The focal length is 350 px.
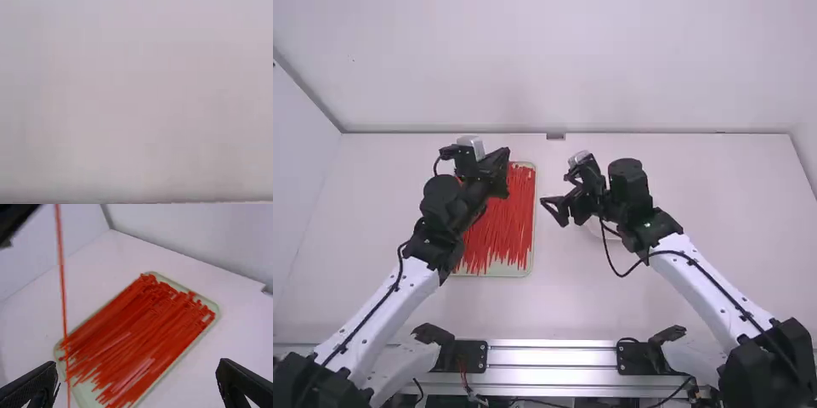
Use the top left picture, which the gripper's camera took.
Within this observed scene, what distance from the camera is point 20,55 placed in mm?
426

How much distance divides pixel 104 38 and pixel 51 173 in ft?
0.713

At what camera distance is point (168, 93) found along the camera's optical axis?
502mm

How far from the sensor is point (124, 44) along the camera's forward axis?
0.448 m

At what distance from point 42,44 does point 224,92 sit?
265 millimetres

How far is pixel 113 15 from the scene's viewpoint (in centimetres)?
42.6

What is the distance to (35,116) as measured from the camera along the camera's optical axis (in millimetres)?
471

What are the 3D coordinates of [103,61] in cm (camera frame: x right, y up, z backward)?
(-3.9, 5.0, -45.4)

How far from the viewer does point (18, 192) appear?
528mm

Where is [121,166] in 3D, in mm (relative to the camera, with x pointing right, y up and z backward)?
(-22, -101, -553)

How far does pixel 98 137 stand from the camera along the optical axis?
514 millimetres

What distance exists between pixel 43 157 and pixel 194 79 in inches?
9.28

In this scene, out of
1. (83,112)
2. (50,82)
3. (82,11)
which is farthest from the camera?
(83,112)

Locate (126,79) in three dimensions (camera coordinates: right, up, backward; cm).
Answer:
(-1.2, 2.9, -47.4)

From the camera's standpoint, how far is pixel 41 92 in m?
0.456

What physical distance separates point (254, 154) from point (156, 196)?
0.194 meters

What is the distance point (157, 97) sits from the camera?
1.645 ft

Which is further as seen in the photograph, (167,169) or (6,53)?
(167,169)

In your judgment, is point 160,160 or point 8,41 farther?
point 160,160

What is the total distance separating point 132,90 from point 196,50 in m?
0.104

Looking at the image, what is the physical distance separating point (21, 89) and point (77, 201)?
212 mm

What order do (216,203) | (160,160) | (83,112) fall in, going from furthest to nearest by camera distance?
(216,203)
(160,160)
(83,112)

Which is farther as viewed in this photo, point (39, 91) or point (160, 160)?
point (160, 160)
